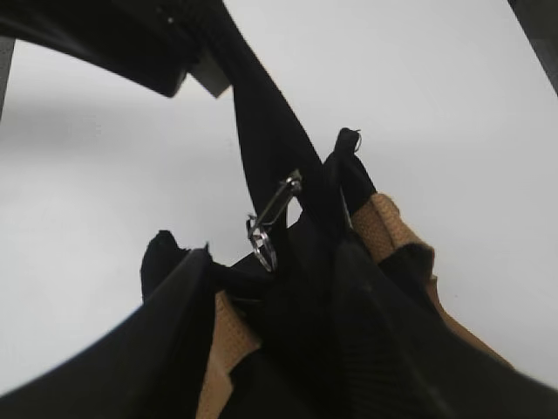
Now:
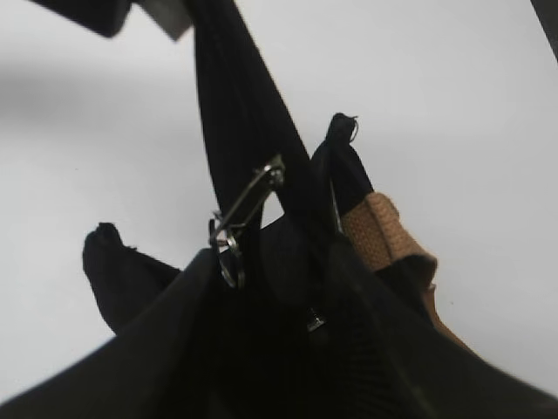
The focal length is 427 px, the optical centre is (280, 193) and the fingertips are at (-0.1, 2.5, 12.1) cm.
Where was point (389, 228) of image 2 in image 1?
[391, 222]
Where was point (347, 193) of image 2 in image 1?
[354, 195]
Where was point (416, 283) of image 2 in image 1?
[417, 272]
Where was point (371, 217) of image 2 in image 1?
[376, 214]
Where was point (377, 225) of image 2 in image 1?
[381, 220]
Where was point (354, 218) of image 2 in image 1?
[362, 216]
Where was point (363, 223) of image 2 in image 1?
[369, 219]
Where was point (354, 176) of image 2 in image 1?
[359, 180]
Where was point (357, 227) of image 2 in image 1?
[364, 223]
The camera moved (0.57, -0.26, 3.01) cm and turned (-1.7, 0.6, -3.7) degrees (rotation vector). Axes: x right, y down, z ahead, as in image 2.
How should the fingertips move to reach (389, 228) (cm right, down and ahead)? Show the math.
Match in image 1: (391, 222)
Lens distortion: small
With the camera's turn undone = (391, 222) rotated by (1.7, -0.6, 3.7) degrees = (384, 216)
Disparity in y = 216 - 228 = -12 px
Pixels from centre = 216 - 193 = 23 px
Depth = (focal length * move down - pixels from centre * move ahead) / disparity = (427 * (-0.26) - 23 * 3.01) / (-12) = (-111.02 - 69.23) / (-12) = -180.25 / (-12) = 15.0 cm
Right of the camera = (x - centre x) * depth / focal length = (389 - 280) * 15.0 / 427 = 3.8 cm
Down from the camera = (y - centre y) * depth / focal length = (228 - 193) * 15.0 / 427 = 1.2 cm
Offset = (right, down, depth) - fingertips = (3.8, 1.2, 15.0) - (-0.1, 2.5, 12.1) = (3.9, -1.3, 2.9) cm
Between the fingers? no
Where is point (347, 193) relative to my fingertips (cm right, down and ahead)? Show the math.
Match in image 1: (354, 195)
Lens distortion: small
With the camera's turn undone = (354, 195) rotated by (1.7, -0.6, 3.7) degrees = (350, 187)
Disparity in y = 187 - 193 = -6 px, too small to triangulate
Estimated depth ~ 17.0 cm
Right of the camera = (x - centre x) * depth / focal length = (347 - 280) * 17.0 / 427 = 2.7 cm
Down from the camera = (y - centre y) * depth / focal length = (193 - 193) * 17.0 / 427 = 0.0 cm
Offset = (right, down, depth) - fingertips = (2.7, 0.0, 17.0) - (-0.1, 2.5, 12.1) = (2.8, -2.5, 4.9) cm
Between the fingers? no
